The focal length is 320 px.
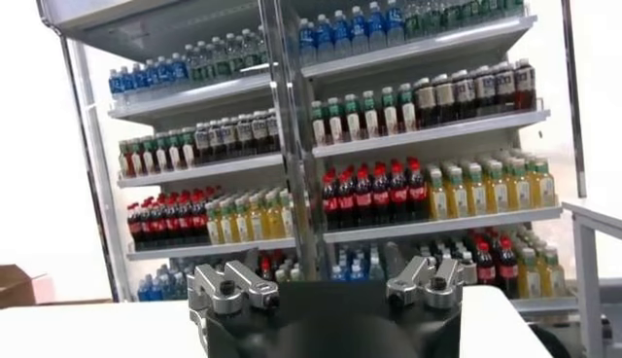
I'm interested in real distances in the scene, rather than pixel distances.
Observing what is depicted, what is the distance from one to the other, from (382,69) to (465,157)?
1.832ft

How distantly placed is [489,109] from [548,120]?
462 millimetres

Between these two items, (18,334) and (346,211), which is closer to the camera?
(18,334)

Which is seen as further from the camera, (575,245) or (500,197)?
(500,197)

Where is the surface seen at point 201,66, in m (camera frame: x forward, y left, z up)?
(1.453, 0.511, 0.525)

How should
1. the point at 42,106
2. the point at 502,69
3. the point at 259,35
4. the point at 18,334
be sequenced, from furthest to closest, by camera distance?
1. the point at 42,106
2. the point at 259,35
3. the point at 502,69
4. the point at 18,334

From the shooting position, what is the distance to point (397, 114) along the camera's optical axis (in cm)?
129.1

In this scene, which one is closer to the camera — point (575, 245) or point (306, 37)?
point (575, 245)

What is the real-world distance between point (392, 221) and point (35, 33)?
2.708 m

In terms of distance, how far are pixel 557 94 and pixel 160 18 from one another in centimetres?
184.2

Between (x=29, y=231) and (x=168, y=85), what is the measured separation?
6.382 ft

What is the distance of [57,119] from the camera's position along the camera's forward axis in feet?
7.476

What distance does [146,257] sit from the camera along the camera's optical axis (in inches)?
60.33

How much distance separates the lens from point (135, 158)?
155.0 centimetres

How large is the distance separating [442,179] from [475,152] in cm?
31.2

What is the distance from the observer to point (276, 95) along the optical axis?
4.038ft

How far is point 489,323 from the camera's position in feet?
1.505

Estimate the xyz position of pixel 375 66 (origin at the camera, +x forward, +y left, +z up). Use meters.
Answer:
(1.457, -0.277, 0.526)

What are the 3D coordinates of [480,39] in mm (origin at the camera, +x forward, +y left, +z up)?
(1223, -635, 548)

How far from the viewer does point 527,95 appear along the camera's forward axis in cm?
117.2

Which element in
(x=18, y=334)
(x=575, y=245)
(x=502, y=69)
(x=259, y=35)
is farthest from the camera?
(x=259, y=35)

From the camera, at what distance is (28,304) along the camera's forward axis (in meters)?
2.406

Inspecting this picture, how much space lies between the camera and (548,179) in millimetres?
1152
